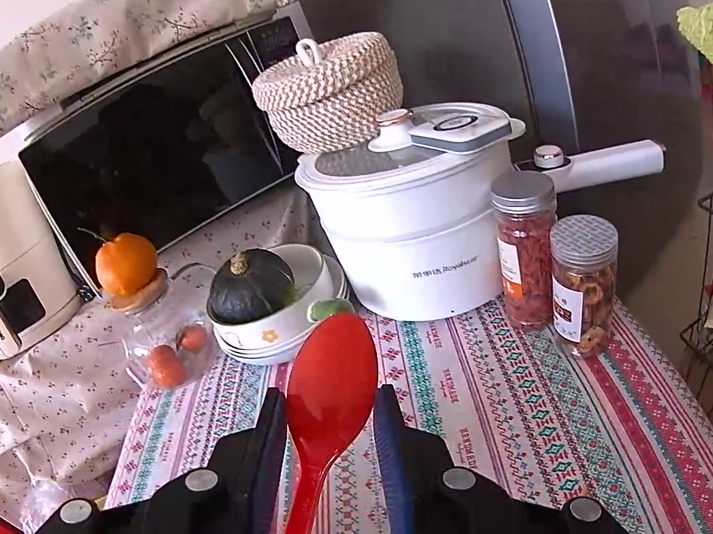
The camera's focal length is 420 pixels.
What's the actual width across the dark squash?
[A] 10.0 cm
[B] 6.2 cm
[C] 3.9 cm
A
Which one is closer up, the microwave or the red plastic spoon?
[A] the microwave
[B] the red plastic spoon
B
